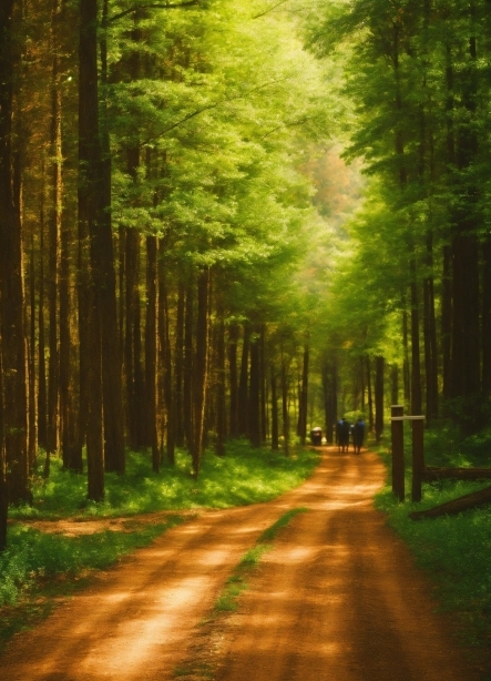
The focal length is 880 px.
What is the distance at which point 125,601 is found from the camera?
1090cm

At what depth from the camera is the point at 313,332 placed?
1840 inches

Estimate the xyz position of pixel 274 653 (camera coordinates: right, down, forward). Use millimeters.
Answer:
(279, 3039, 8525)

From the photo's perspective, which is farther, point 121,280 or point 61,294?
point 121,280

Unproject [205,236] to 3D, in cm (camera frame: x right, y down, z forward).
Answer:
(-109, -283, 2394)

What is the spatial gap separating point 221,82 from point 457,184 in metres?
6.61

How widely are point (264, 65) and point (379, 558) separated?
14319 mm

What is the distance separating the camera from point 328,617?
32.9ft

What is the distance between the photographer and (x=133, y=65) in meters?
22.2

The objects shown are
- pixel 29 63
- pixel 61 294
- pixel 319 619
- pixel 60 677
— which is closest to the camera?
pixel 60 677

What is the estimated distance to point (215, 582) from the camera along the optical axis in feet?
39.1

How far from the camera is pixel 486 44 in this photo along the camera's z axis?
22.2 meters

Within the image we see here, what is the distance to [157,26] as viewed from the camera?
20811 mm

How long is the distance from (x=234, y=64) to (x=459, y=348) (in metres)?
10.4

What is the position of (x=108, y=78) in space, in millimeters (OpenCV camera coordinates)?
(-3532, -6734, 22418)

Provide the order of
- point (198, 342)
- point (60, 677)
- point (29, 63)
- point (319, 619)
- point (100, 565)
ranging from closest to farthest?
point (60, 677), point (319, 619), point (100, 565), point (29, 63), point (198, 342)

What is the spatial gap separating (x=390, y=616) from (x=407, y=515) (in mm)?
8219

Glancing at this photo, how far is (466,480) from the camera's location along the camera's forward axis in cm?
1798

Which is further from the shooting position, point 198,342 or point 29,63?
point 198,342

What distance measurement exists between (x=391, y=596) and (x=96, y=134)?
1138cm

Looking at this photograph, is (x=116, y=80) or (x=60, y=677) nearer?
(x=60, y=677)

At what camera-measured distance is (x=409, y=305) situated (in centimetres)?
2895

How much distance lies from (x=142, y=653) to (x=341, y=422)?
43139 millimetres
